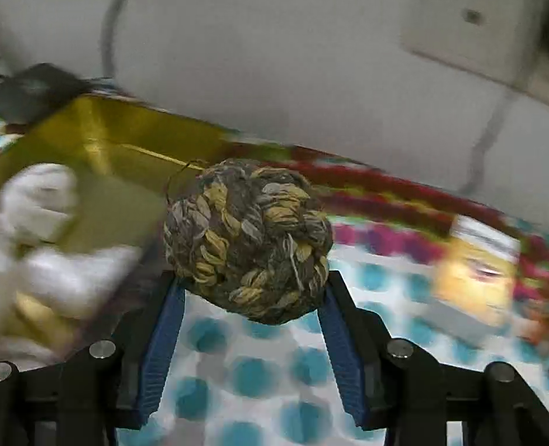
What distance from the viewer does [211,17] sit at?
27.9 cm

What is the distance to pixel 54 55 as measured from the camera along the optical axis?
364mm

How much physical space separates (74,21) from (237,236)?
391 millimetres

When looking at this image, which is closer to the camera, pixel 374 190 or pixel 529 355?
pixel 529 355

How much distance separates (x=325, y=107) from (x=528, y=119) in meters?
0.184

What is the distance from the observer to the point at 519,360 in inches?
7.70

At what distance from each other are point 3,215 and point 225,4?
0.245 m

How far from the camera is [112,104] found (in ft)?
0.885

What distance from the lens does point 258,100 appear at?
1.060 feet

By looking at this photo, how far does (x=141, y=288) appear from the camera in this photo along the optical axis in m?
0.181

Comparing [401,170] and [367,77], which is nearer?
[367,77]

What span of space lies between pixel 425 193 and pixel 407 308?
4.97 inches

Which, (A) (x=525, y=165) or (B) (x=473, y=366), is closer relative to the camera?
(B) (x=473, y=366)

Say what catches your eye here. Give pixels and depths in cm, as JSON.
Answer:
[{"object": "tray", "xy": [112, 130], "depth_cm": 29.0}, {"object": "grey-and-yellow yarn ball", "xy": [249, 238], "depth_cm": 9.7}]

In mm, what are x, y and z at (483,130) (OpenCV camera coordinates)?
(181, -74, 264)

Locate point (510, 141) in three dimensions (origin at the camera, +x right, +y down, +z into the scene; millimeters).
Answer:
(208, -65, 260)

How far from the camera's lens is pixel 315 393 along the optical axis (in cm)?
18.2

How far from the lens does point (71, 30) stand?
33.0 cm
